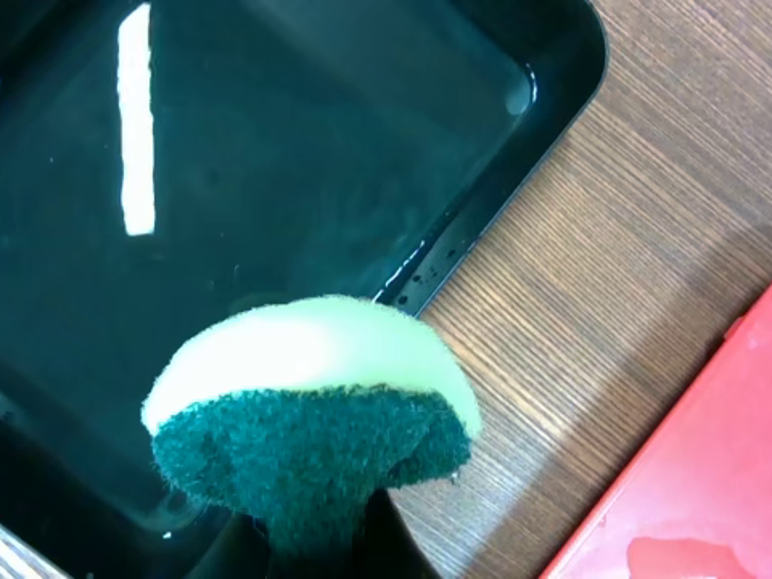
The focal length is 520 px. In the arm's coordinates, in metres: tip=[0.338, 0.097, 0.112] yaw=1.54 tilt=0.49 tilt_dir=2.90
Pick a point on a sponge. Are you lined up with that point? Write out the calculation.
Sponge: at (311, 402)
Going straight down, the gripper lands at: (282, 379)
Offset right in the image ~ -0.004 m
Offset up in the image ~ 0.021 m (measured parallel to the ground, though from here the point appears below the landing spot)
Image right, in the arm's axes = (cos(yaw), sin(yaw)) = (cos(1.54), sin(1.54)) = (0.031, 1.000)
Image up, in the arm's axes = (-sin(yaw), cos(yaw)) = (-1.000, 0.031)
Move = offset right * image right + offset up * image up = -0.004 * (0.031, 1.000) + 0.021 * (-1.000, 0.031) = (-0.021, -0.003) m
Target = tip + move = (0.338, 0.097) + (-0.021, -0.003) = (0.317, 0.094) m
Distance to move = sqrt((-0.021)**2 + (-0.003)**2) = 0.021 m
Lined up (within 0.02 m)? 0.021 >= 0.02, so no
